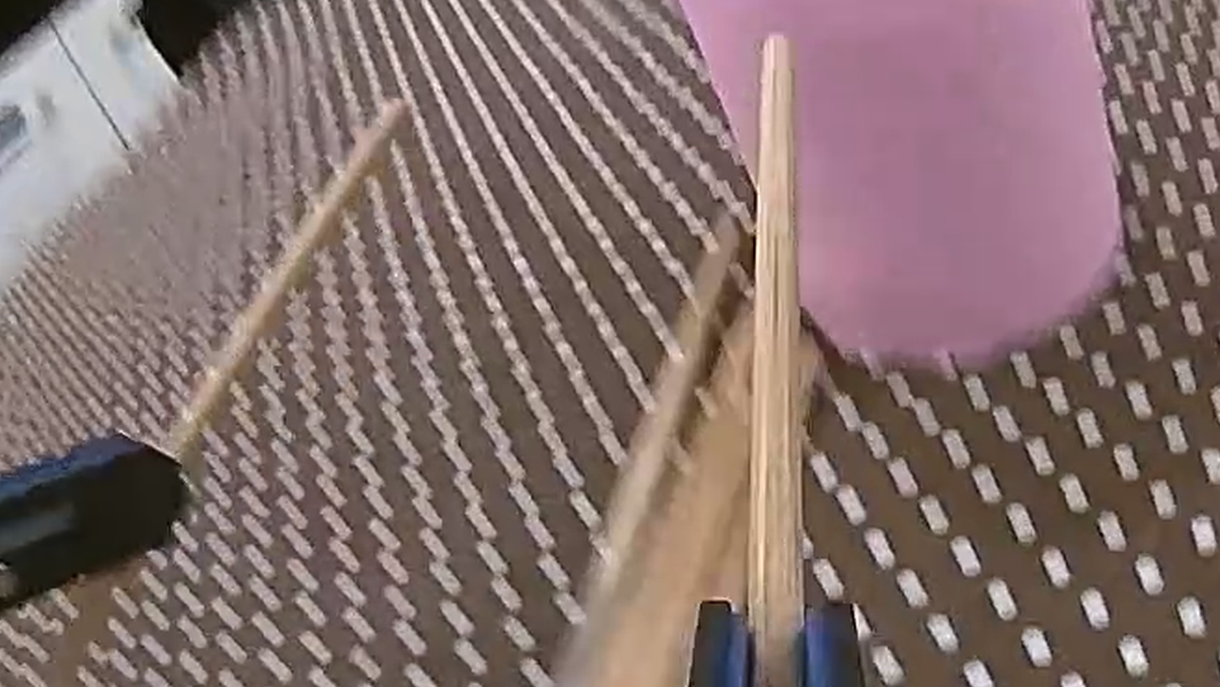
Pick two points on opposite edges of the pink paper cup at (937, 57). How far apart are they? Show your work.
Real size ≈ 7.4 cm
Opposite edges: (723, 105), (1093, 23)
Size in the image = sqrt((1093 - 723)^2 + (105 - 23)^2) = 379 px
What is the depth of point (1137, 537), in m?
0.196
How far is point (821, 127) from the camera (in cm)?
20.9
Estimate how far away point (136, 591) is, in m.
0.267
